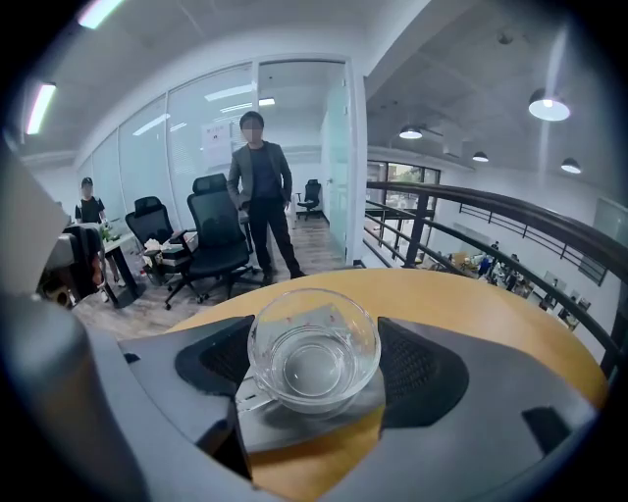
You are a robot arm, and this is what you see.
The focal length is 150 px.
The nearer to the camera, of the point at x=217, y=210 and the point at x=438, y=207, is the point at x=217, y=210.
The camera is separated from the standing person near x=258, y=195 by 1.17 m.
The distance separating the point at x=307, y=187 and the standing person near x=258, y=195 is roughly 3.01 m.
The distance from the camera to the point at x=307, y=187 is 3.91 m.
Out of the point at x=358, y=124 and the point at x=371, y=274, closest to the camera is the point at x=371, y=274.
The point at x=371, y=274 and the point at x=234, y=198 sit about 1.24 m from each other.
Between the point at x=438, y=207 and the point at x=358, y=124, the distance is 5.58 m.
